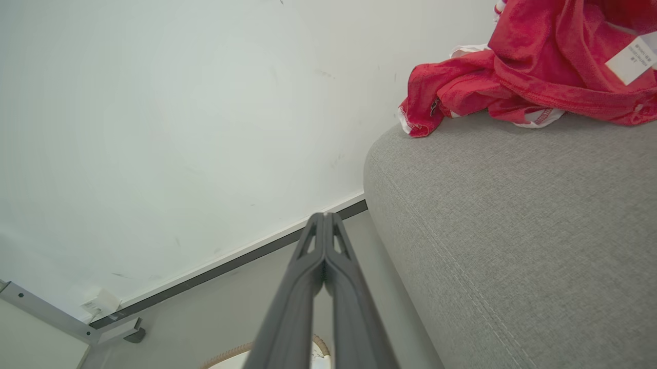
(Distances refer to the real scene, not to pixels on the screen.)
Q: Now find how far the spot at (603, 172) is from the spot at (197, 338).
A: ~36.1 in
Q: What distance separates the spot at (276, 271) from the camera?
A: ~31.7 in
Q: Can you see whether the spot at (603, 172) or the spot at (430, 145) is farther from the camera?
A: the spot at (430, 145)
